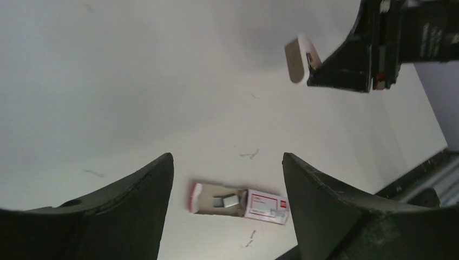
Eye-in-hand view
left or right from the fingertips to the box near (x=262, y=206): right
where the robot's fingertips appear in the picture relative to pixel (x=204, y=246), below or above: above
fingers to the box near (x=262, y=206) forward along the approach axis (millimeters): 43
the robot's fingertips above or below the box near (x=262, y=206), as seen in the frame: above
